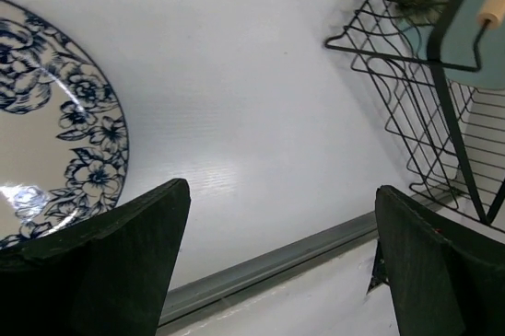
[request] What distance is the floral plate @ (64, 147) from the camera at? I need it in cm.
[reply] 27.2
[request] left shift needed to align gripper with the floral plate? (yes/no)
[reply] Yes
